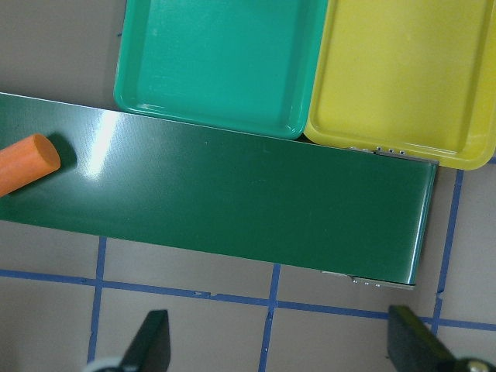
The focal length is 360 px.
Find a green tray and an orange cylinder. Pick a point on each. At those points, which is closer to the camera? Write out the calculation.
Green tray: at (231, 65), depth ≈ 48.4 cm
Orange cylinder: at (29, 159), depth ≈ 40.1 cm
Comparison: 40.1 < 48.4
Closer: orange cylinder
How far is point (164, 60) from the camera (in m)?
0.483
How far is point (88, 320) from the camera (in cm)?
50.8
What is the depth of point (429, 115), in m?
0.495
